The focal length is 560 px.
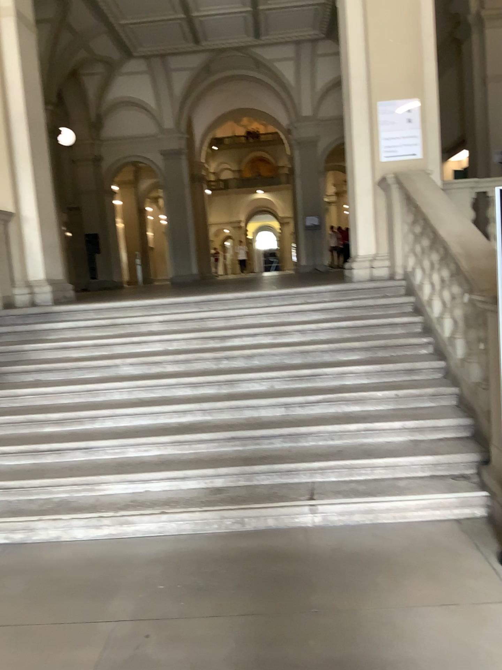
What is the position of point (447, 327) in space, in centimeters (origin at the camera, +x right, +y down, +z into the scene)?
(154, 0, 437)

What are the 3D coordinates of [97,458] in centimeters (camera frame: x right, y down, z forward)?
(-104, 89, 381)

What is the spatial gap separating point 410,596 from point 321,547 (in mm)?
618

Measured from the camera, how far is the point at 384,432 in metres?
3.82

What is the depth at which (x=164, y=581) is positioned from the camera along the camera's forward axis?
283 cm

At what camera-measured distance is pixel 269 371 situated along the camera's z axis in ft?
14.9

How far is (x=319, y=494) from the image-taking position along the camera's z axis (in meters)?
3.44

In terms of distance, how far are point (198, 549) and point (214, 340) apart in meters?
2.19

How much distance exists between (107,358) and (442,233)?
2988 mm

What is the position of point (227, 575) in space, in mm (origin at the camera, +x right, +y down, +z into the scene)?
(-114, 1255, 2830)

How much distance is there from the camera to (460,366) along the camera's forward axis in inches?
161

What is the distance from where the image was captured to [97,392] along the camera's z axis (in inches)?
178

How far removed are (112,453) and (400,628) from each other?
223 centimetres

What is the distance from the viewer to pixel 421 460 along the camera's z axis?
3584mm

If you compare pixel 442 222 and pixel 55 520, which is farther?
pixel 442 222

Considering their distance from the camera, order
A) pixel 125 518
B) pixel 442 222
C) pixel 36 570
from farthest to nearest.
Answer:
pixel 442 222, pixel 125 518, pixel 36 570

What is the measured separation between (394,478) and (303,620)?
1.29 m

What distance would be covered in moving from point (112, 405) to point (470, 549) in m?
2.71

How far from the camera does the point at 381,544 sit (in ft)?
9.95

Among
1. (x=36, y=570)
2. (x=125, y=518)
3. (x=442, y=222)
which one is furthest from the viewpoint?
(x=442, y=222)

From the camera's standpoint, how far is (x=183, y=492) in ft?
11.7

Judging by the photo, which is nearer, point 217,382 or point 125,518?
point 125,518
